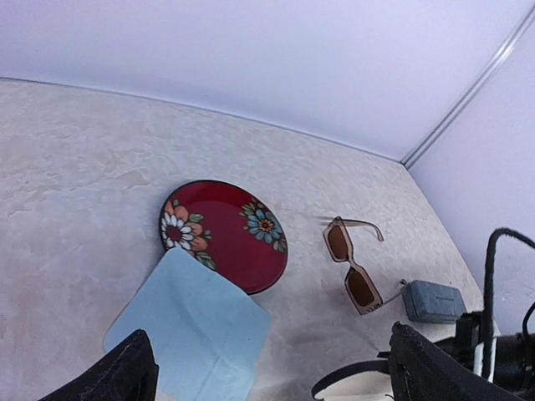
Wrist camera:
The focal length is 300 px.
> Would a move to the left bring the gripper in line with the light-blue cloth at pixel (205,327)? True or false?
True.
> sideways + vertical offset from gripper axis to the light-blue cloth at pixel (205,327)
Left by 2.4 in, then down by 5.3 in.
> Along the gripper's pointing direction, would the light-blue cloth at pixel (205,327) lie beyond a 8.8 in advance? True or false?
False.
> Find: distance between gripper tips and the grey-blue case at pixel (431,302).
About 16.9 in.
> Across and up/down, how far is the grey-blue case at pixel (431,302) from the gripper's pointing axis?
Right by 10.5 in, then down by 9.6 in.
